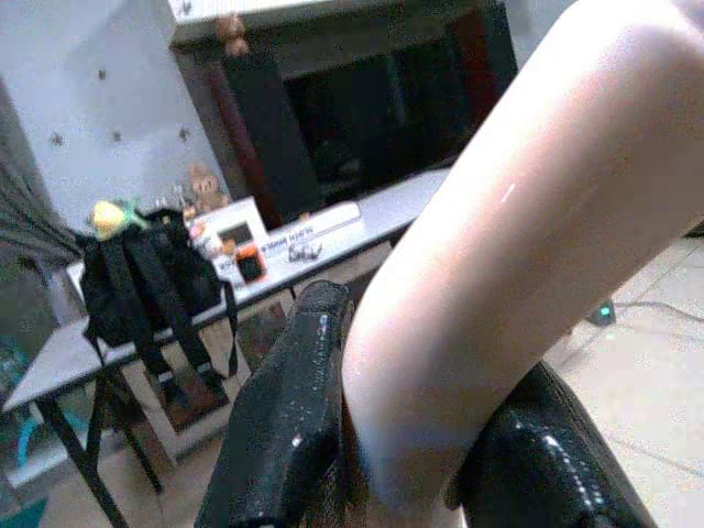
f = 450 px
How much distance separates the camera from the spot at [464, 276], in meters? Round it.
roughly 0.06 meters
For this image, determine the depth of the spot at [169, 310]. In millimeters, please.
roughly 922 millimeters
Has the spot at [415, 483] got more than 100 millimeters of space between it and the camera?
no
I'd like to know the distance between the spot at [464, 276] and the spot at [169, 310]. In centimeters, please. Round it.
roughly 95 centimeters
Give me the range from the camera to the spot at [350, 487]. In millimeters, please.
roughly 67 millimeters
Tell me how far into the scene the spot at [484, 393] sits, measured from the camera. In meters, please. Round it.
roughly 0.06 meters
